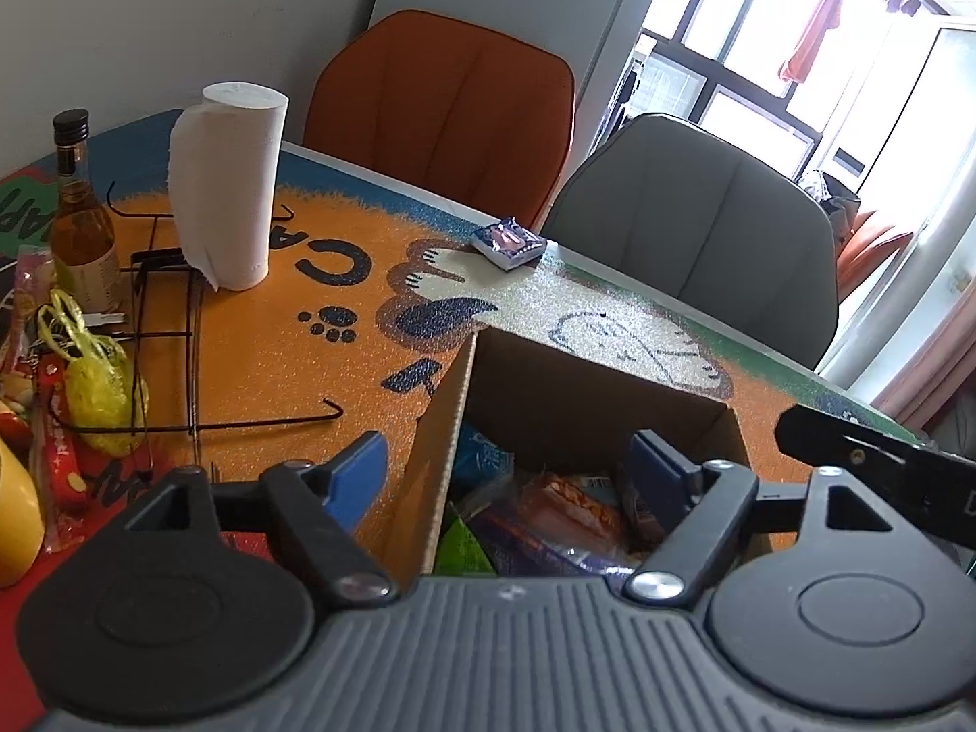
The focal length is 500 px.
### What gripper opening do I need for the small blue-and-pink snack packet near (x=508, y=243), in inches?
Around 2.5 in across.

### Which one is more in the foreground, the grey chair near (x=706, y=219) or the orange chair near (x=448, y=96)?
It's the grey chair.

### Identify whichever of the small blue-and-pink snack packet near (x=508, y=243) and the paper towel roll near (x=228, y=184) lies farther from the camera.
It's the small blue-and-pink snack packet.

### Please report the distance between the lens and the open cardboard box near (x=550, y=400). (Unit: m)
The camera is 0.269 m from the open cardboard box near (x=550, y=400).

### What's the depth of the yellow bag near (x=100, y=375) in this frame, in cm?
I'd say 20.4 cm.

